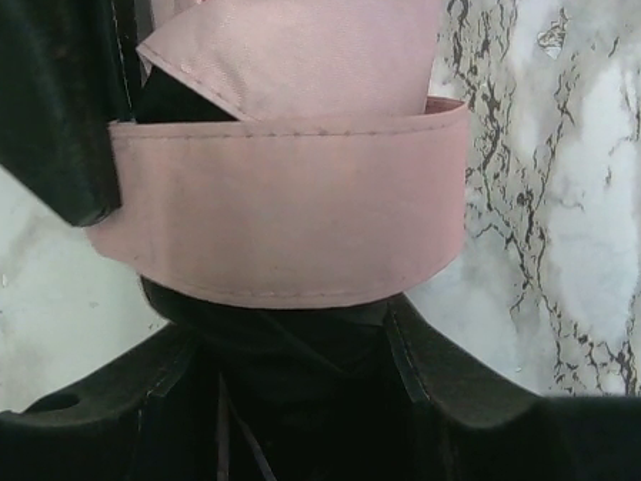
The spot at pixel column 413, row 181 — depth? Use a full sentence. Answer: Measured from the camera, the spot at pixel column 413, row 181 is 95 millimetres away.
the spot at pixel column 481, row 317 vs the spot at pixel column 194, row 356, which is further away
Use a full sentence. Answer: For the spot at pixel column 481, row 317 versus the spot at pixel column 194, row 356, the deeper object is the spot at pixel column 481, row 317.
Tell me the distance from the camera to the pink strap at column 280, row 209. Use a full sentence. Answer: The pink strap at column 280, row 209 is at a depth of 89 millimetres.
Give me the depth of the spot at pixel column 214, row 314. Use a full sentence. Answer: In this image, the depth of the spot at pixel column 214, row 314 is roughly 99 millimetres.
